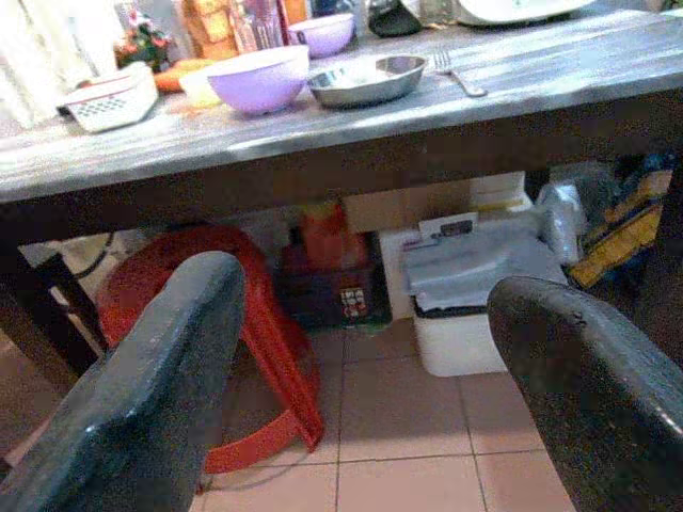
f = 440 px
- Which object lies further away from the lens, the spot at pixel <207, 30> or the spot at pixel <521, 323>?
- The spot at pixel <207, 30>.
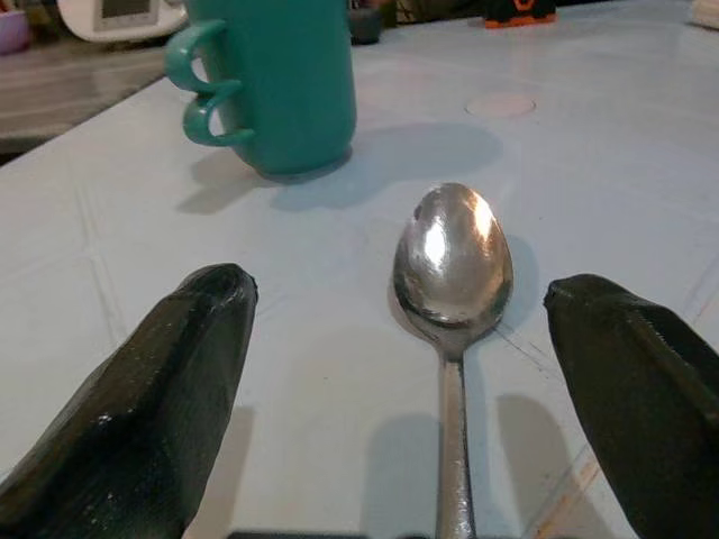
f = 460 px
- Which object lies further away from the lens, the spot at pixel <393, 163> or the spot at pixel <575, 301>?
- The spot at pixel <393, 163>.
